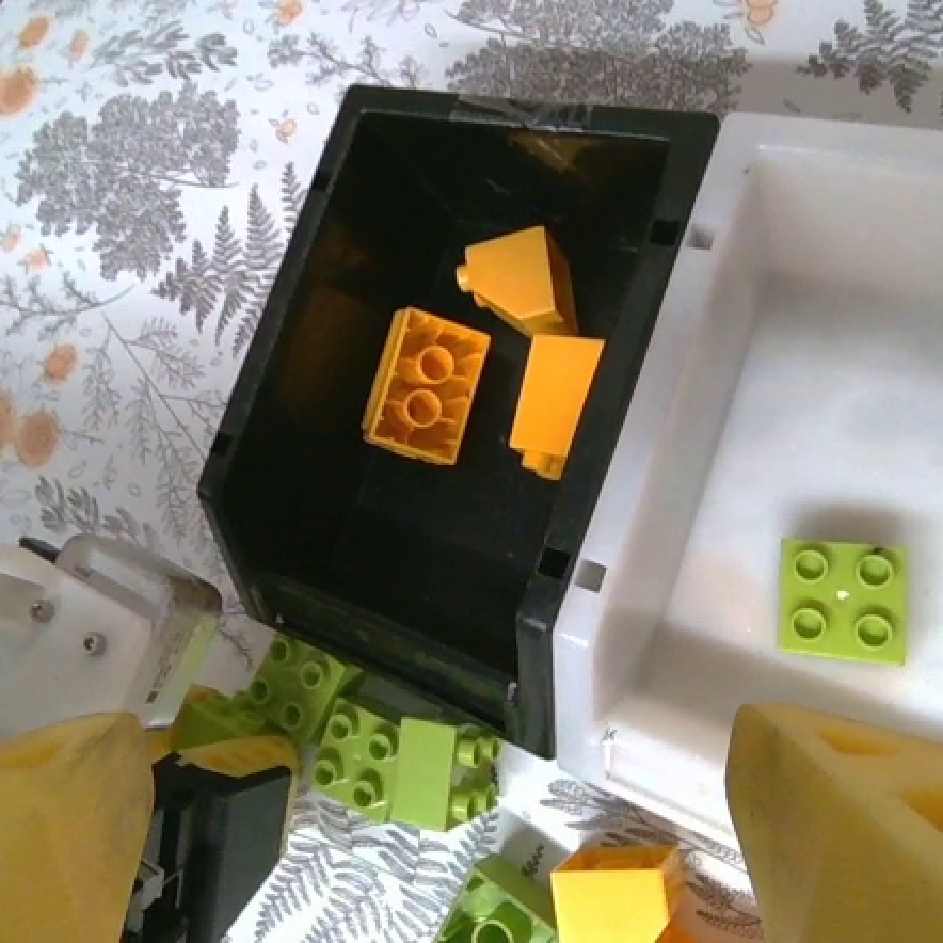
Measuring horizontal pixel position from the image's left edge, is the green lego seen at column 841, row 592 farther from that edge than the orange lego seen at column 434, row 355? Yes
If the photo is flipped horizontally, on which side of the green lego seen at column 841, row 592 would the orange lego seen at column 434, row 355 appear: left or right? Right
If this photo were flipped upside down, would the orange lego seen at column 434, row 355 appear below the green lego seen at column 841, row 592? Yes
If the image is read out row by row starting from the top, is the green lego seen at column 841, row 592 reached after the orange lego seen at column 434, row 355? Yes
